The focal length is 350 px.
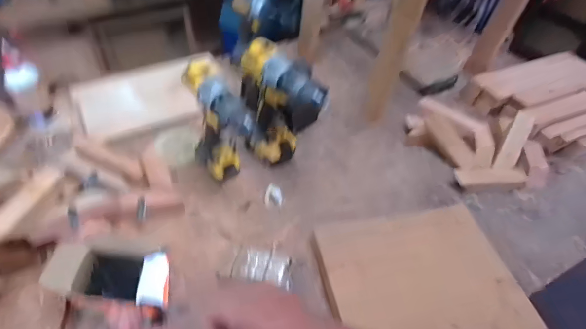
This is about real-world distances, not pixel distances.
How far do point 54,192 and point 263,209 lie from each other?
40.3cm

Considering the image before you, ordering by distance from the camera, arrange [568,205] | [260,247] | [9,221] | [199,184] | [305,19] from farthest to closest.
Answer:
[305,19] > [568,205] > [199,184] > [260,247] > [9,221]

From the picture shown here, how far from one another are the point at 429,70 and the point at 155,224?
1.021m

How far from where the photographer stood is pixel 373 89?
2.947 ft

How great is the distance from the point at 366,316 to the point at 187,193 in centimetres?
43.3

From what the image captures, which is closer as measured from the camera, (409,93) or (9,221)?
(9,221)

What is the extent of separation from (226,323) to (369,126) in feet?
2.364

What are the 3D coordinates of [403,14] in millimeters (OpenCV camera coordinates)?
(225, -313, 766)

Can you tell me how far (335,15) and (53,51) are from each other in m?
1.364

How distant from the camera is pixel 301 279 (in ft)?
2.124

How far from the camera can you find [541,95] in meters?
1.165

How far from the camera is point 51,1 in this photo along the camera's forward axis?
1.490 meters

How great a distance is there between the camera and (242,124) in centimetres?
60.9

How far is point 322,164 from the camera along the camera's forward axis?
2.732ft

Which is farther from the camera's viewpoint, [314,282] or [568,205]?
[568,205]

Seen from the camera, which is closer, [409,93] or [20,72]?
[20,72]

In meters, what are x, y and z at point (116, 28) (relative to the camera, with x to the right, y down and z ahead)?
(-0.929, -0.712, 1.760)

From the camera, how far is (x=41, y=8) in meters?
1.491

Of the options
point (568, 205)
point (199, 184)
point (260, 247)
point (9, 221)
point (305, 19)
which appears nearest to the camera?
point (9, 221)

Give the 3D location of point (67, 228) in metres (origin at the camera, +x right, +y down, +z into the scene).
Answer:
(-0.429, 0.122, 0.618)

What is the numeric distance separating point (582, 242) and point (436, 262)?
13.54 inches

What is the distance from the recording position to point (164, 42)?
1.928 meters

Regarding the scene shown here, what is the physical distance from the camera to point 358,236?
0.701 meters
